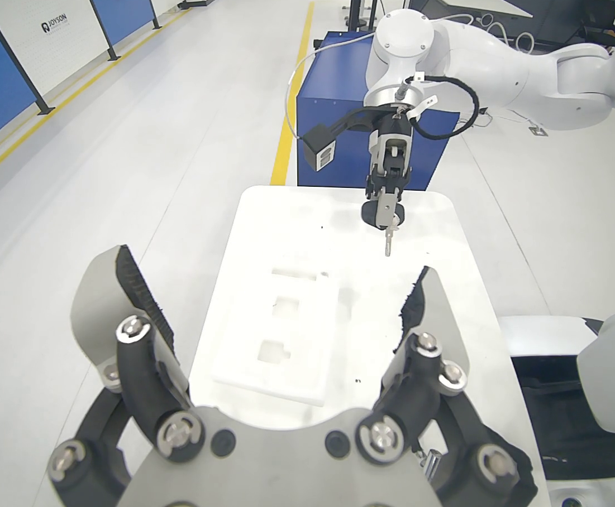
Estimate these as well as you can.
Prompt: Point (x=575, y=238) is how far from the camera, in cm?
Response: 153.1 centimeters or so.

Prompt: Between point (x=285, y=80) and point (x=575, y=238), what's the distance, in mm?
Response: Looks like 2649 millimeters.

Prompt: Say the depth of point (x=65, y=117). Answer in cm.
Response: 228.5 centimeters.

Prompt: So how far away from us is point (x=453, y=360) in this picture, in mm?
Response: Looks like 86 millimeters.

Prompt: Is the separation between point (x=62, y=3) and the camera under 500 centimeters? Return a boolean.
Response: True

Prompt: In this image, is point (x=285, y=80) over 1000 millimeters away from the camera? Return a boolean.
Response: True

